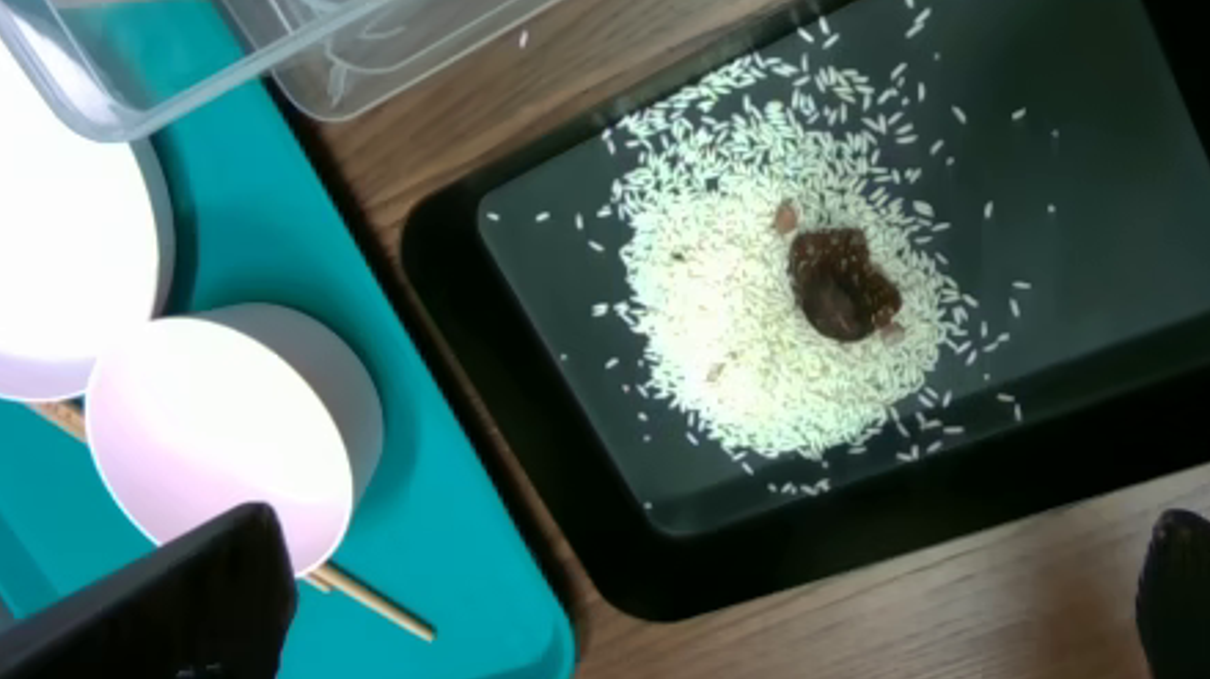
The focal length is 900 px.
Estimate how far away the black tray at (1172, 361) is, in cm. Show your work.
Real span ≈ 19.7 cm
Edges: (765, 17), (967, 531)
Span in the image = sqrt((967 - 765)^2 + (531 - 17)^2) = 552 px
Depth = focal length * real span / span in the image = 900 * 19.7 / 552 = 32.1 cm
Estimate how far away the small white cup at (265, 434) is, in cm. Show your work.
Real span ≈ 12.0 cm
Edges: (86, 396), (376, 459)
Span in the image = sqrt((376 - 86)^2 + (459 - 396)^2) = 297 px
Depth = focal length * real span / span in the image = 900 * 12.0 / 297 = 36.4 cm
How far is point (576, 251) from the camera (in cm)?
34.5
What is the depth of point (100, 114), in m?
0.253
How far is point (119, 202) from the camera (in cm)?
37.7
